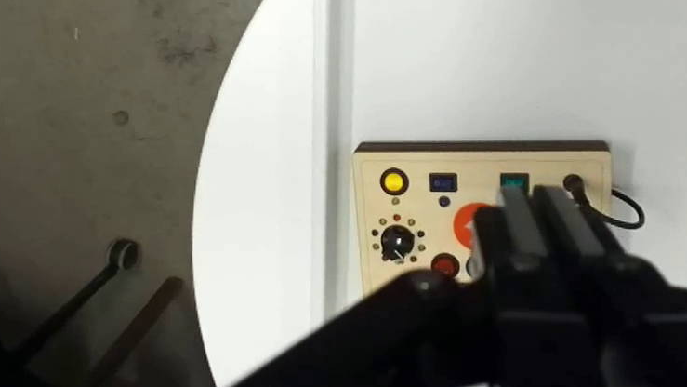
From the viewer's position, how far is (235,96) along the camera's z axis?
0.587 m

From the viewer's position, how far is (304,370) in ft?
0.326

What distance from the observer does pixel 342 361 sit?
10.1 cm

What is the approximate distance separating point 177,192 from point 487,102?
1.275 meters

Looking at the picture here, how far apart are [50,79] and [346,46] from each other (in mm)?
1334

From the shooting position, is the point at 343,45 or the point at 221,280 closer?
the point at 343,45

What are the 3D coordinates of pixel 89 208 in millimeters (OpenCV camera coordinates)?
(-627, 36, 1767)

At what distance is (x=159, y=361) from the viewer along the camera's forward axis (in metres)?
1.869

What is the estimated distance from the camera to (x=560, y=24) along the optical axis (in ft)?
1.586

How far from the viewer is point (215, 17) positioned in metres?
1.498

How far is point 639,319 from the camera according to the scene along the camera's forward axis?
10.7cm

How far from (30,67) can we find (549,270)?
5.766 feet

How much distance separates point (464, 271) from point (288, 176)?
17.1 cm

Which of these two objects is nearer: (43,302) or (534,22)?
(534,22)

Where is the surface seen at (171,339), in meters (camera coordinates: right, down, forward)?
(-0.440, 0.374, 1.836)

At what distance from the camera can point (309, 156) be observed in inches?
22.91

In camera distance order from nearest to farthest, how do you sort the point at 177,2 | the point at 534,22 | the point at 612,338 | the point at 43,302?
1. the point at 612,338
2. the point at 534,22
3. the point at 177,2
4. the point at 43,302

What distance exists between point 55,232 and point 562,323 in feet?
6.161

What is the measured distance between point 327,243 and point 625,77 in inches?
10.57

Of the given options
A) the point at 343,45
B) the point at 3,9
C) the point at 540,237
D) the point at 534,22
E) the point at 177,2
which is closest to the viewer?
the point at 540,237

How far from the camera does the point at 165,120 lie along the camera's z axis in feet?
5.328

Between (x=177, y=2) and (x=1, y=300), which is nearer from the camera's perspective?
(x=177, y=2)

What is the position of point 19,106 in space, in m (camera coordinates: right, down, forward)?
(-0.778, -0.213, 1.718)
